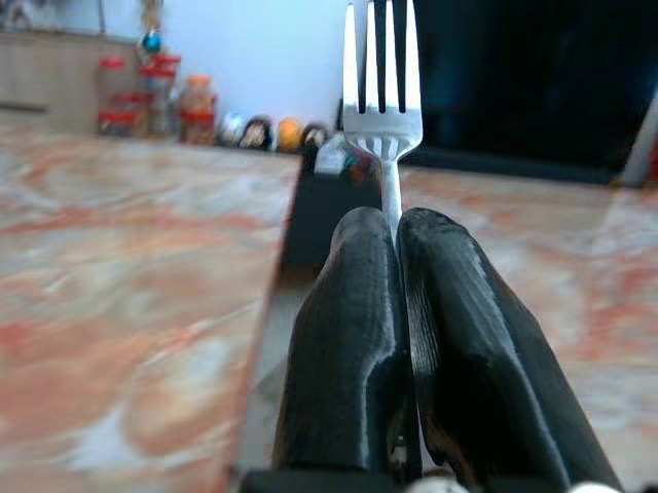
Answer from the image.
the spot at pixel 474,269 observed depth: 6.7 cm
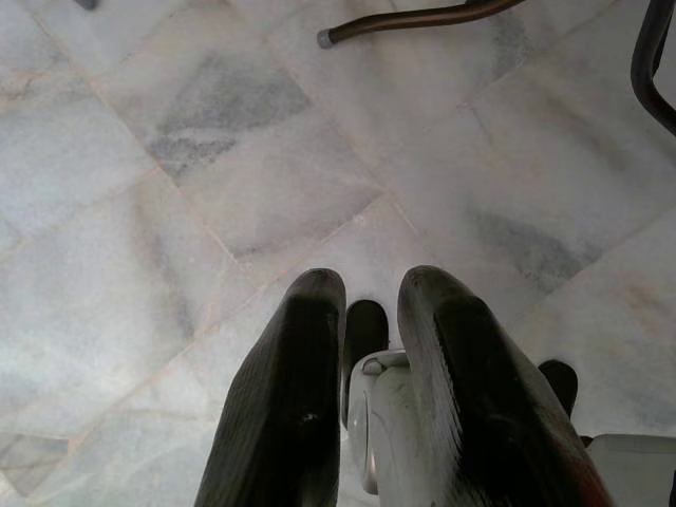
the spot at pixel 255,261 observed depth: 65.4 cm
